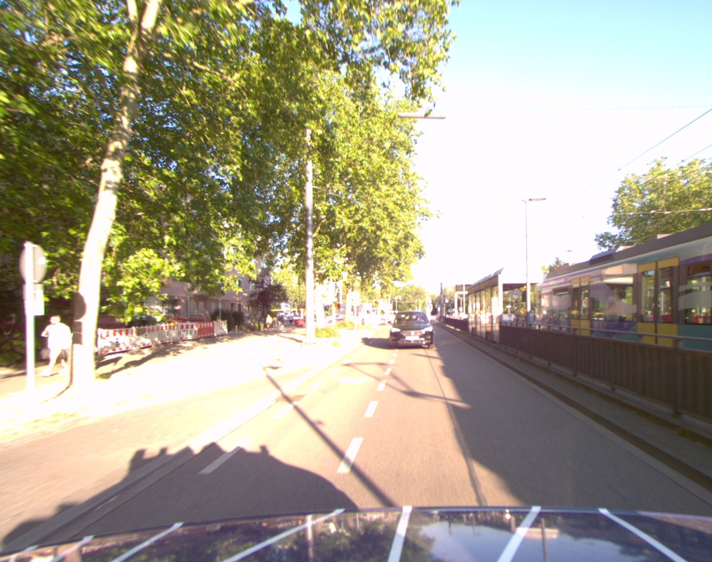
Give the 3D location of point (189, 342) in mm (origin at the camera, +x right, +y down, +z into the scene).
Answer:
(-9517, 3725, 23837)

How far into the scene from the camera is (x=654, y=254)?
838 centimetres

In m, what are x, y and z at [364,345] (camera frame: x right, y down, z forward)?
(0.60, 3.34, 19.71)

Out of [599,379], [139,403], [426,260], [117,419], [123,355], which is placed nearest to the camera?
[599,379]

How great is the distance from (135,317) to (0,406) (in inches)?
128

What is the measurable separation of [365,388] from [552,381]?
13.1 ft

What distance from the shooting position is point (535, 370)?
8426mm

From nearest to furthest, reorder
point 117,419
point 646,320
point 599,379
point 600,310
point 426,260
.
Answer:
point 599,379 → point 117,419 → point 646,320 → point 600,310 → point 426,260

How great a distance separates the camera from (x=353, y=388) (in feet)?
27.6

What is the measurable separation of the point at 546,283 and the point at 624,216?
37.2 metres

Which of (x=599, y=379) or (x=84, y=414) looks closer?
(x=599, y=379)

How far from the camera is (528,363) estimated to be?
9.30 metres

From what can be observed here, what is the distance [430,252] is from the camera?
35177 mm

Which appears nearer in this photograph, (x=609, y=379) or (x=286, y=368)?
(x=609, y=379)

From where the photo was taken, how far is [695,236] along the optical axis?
7.09m

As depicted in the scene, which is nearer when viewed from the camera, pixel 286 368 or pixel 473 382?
pixel 473 382

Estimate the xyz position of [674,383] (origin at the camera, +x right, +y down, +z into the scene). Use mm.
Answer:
(3613, 1138, 3762)

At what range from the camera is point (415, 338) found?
622 inches

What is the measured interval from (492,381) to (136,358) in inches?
559

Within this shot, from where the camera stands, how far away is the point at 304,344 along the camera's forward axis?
757 inches

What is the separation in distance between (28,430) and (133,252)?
20.2 ft

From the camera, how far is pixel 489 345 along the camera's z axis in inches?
566

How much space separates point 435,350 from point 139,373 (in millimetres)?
10284
